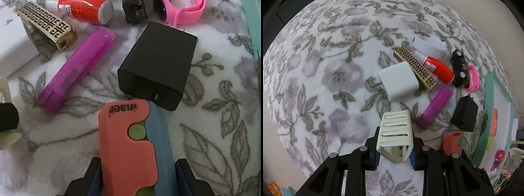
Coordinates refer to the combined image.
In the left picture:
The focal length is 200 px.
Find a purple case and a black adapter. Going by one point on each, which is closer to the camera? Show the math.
Purple case: at (75, 70), depth ≈ 14.0 cm
Black adapter: at (159, 66), depth ≈ 11.8 cm
Depths: 11.8 < 14.0
Closer to the camera: black adapter
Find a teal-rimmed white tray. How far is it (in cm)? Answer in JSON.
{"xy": [259, 76], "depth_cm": 14.0}
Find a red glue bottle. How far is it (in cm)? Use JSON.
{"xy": [85, 8], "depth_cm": 14.6}
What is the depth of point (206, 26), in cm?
16.4
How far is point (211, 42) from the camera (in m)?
0.158
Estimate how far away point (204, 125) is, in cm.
13.4
